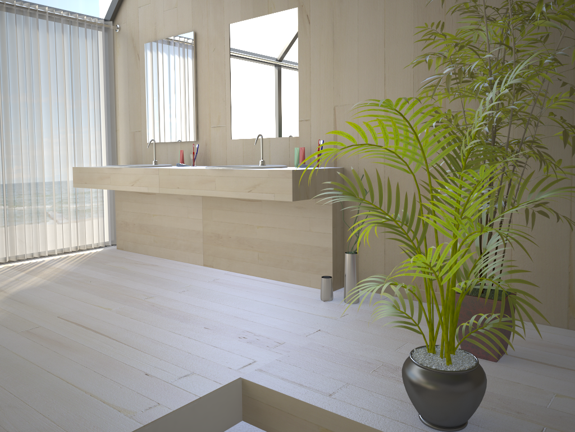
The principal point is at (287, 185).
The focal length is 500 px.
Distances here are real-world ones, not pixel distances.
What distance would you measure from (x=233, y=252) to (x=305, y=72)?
139cm

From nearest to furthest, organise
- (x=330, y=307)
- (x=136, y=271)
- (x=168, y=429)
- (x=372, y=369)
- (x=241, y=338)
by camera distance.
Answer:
(x=168, y=429) → (x=372, y=369) → (x=241, y=338) → (x=330, y=307) → (x=136, y=271)

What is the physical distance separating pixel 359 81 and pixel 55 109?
8.76ft

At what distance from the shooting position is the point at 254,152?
366 centimetres

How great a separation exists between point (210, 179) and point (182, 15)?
1660 millimetres

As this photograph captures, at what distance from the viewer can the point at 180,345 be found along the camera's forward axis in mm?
2260

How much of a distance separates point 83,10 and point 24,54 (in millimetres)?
11050

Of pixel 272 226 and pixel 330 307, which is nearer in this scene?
pixel 330 307

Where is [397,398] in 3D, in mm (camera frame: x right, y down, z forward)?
(386, 745, 1746)

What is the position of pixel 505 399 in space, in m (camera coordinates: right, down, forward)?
(0.76, 0.74, 1.73)

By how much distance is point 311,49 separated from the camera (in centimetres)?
328

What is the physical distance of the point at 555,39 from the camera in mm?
2383

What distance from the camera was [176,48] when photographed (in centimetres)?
411

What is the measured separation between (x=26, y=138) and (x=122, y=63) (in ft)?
3.69

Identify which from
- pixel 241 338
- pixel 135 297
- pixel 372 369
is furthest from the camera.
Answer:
pixel 135 297

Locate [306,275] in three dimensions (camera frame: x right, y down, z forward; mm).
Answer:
(126, 584, 3238)

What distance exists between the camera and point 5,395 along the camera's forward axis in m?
1.80

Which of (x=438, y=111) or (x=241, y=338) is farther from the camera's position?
(x=241, y=338)

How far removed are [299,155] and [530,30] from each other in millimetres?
1657

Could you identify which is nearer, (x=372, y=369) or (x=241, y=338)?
(x=372, y=369)

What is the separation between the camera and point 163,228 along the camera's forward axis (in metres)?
4.17

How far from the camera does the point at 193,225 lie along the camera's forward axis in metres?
3.92

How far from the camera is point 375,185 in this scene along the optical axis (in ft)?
9.96
